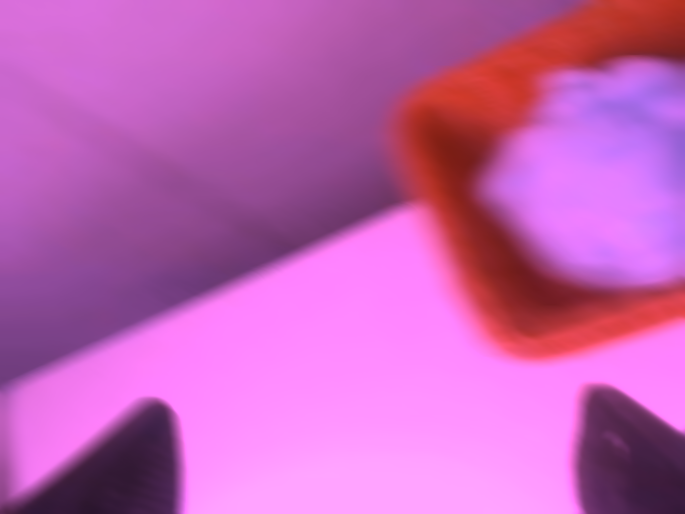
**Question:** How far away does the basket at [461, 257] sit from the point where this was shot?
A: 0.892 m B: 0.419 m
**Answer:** B

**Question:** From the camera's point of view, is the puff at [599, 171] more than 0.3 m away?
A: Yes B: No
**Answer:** A

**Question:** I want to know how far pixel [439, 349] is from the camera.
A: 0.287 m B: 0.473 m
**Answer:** B

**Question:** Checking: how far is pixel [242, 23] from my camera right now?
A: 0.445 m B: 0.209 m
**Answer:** A

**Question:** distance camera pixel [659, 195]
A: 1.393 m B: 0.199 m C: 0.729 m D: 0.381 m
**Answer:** D

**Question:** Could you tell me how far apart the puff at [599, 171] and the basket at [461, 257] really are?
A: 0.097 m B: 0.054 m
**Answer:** A

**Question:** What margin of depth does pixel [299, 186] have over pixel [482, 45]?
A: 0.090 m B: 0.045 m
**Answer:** A

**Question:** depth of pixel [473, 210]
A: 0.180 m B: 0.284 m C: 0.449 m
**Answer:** C

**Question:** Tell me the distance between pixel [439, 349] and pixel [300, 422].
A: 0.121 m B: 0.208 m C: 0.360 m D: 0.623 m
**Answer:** A

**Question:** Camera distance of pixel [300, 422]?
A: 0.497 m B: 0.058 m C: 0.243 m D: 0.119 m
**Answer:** A

